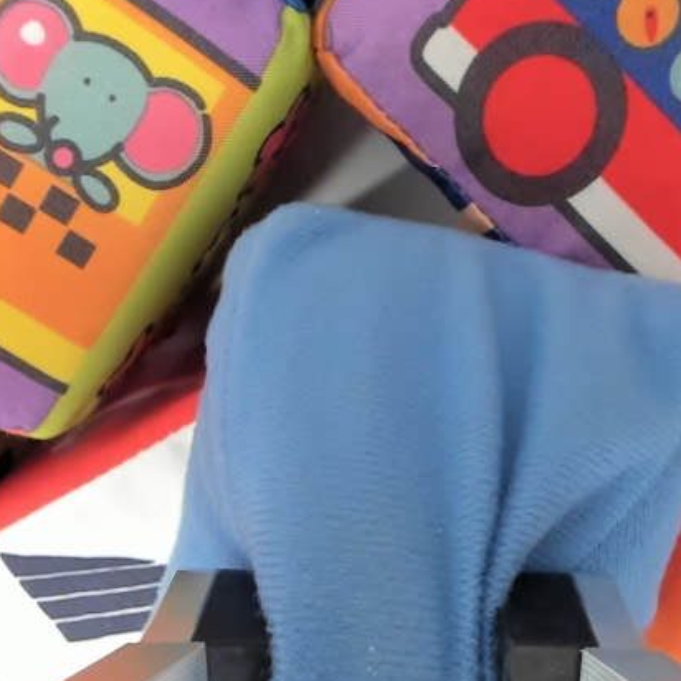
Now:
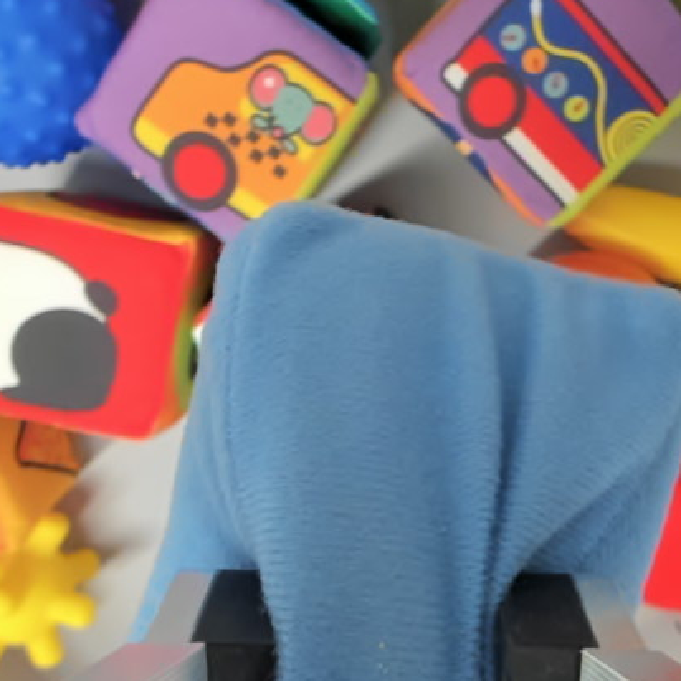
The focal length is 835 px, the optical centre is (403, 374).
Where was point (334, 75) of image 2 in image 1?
[197, 14]
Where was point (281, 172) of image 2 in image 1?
[82, 251]
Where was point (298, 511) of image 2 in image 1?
moved
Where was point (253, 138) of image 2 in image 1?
[5, 170]
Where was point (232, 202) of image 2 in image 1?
out of view
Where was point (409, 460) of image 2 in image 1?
moved
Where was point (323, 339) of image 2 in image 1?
moved
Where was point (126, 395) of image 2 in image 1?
out of view
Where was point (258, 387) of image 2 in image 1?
moved
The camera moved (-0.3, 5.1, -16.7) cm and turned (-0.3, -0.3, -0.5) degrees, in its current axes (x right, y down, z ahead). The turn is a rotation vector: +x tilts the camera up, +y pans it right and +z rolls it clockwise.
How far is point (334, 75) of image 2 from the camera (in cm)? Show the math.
Match in image 1: (197, 14)
Lens distortion: small
Corrected for the turn = (197, 14) rotated by (0.3, 0.3, 0.5) degrees = (204, 7)
Parallax in x = 204 − 334 = -130 px
Pixels from centre = 204 − 403 = -199 px
Depth = (focal length × move right − pixels from centre × move ahead) ÷ parallax = (835 × (-0.3) − (-199) × (-16.7)) ÷ (-130) = (-250.5 − 3323.3) ÷ (-130) = -3573.8 ÷ (-130) = 27.5 cm
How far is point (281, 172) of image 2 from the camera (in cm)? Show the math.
Match in image 1: (82, 251)
Lens distortion: small
Corrected for the turn = (82, 251) rotated by (0.3, 0.3, 0.5) degrees = (88, 244)
Parallax in x = 88 − 281 = -193 px
Pixels from centre = 88 − 403 = -315 px
Depth = (focal length × move right − pixels from centre × move ahead) ÷ parallax = (835 × (-0.3) − (-315) × (-16.7)) ÷ (-193) = (-250.5 − 5260.5) ÷ (-193) = -5511 ÷ (-193) = 28.6 cm
